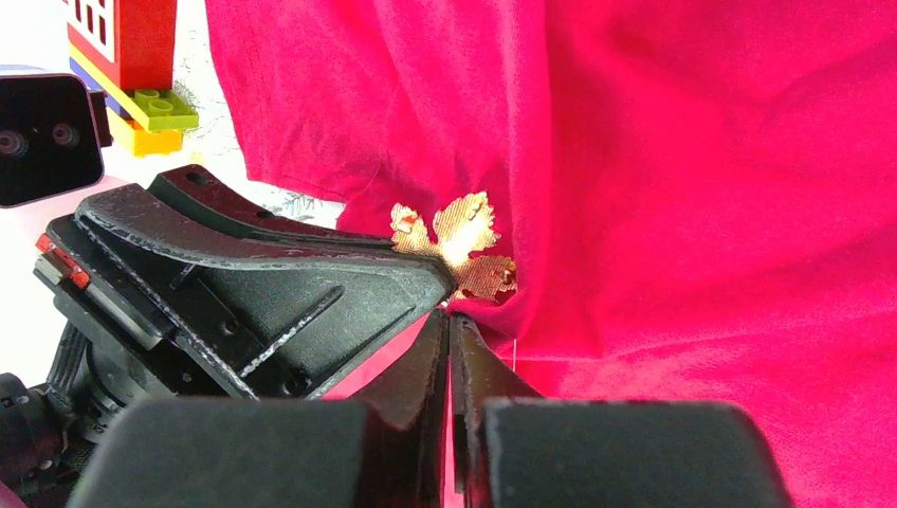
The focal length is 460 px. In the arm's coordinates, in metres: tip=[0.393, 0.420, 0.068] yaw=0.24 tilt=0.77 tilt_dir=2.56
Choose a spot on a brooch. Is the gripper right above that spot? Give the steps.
Brooch: at (455, 236)
Where the gripper would land: (519, 269)
Gap right in the picture ≈ -0.003 m
Gap up in the picture ≈ 0.024 m
Picture right, in the arm's axes = (cos(yaw), sin(yaw)) = (cos(0.24), sin(0.24)) = (0.971, 0.238)
Picture up, in the arm's axes = (-sin(yaw), cos(yaw)) = (-0.238, 0.971)
Move = gap right × picture right + gap up × picture up = -0.003 × (0.971, 0.238) + 0.024 × (-0.238, 0.971) = (-0.009, 0.023) m
Goal = tip + move = (0.393, 0.420) + (-0.009, 0.023) = (0.384, 0.443) m
Length of the move = √((-0.009)² + 0.023²) = 0.025 m
Lined up (within 0.02 m)? 0.025 ≥ 0.02, so no
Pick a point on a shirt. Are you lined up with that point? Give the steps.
Shirt: at (677, 212)
Where the gripper would land: (519, 269)
Gap right in the picture ≈ 0.056 m
Gap up in the picture ≈ 0.032 m
Picture right, in the arm's axes = (cos(yaw), sin(yaw)) = (cos(0.24), sin(0.24)) = (0.971, 0.238)
Picture up, in the arm's axes = (-sin(yaw), cos(yaw)) = (-0.238, 0.971)
Move = gap right × picture right + gap up × picture up = 0.056 × (0.971, 0.238) + 0.032 × (-0.238, 0.971) = (0.047, 0.044) m
Goal = tip + move = (0.393, 0.420) + (0.047, 0.044) = (0.440, 0.464) m
Length of the move = √(0.047² + 0.044²) = 0.064 m
Lined up (within 0.02 m)? 0.064 ≥ 0.02, so no
